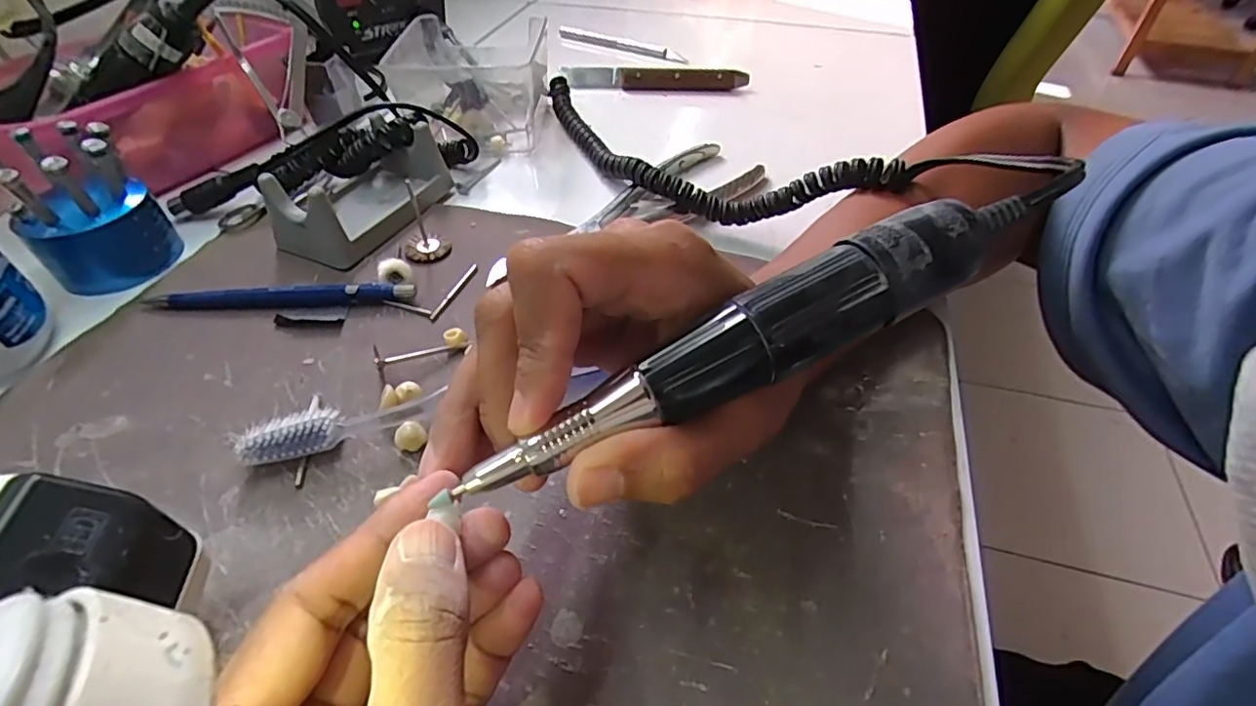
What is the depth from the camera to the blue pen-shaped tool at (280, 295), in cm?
29.4
